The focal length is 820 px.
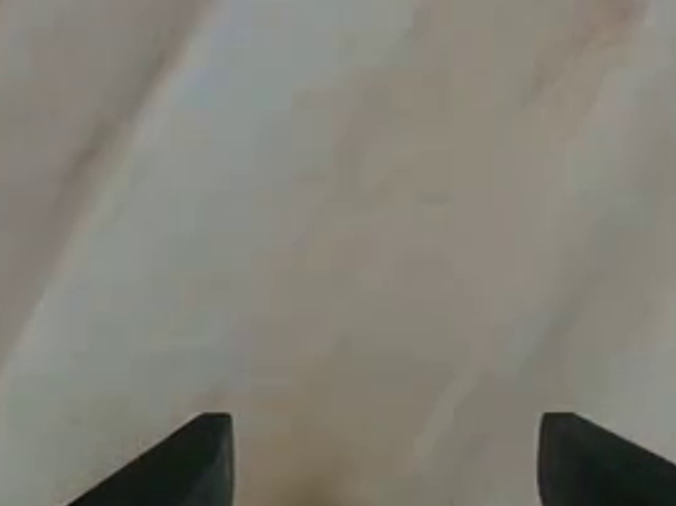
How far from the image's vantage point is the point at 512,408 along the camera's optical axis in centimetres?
18.5

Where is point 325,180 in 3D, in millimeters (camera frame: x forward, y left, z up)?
(192, 3, 16)

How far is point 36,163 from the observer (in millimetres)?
193

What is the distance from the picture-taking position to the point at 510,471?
18.3 cm

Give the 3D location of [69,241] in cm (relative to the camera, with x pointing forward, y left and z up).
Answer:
(19.0, 6.2, 0.2)

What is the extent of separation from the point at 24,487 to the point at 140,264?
0.06 m

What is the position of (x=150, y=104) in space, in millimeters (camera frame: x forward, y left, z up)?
(194, 44, 34)

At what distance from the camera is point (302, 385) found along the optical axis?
7.31 inches

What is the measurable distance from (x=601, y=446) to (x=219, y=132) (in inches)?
5.02

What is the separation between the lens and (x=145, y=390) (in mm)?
185

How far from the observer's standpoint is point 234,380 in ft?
0.61

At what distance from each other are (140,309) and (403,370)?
0.06 m

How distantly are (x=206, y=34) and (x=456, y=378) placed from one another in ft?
0.33

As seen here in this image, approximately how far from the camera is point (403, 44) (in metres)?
0.20

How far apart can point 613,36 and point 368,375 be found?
9.7cm

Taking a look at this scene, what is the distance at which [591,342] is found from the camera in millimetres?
187

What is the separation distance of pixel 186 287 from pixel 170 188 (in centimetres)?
2.3

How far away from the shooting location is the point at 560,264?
7.45 inches
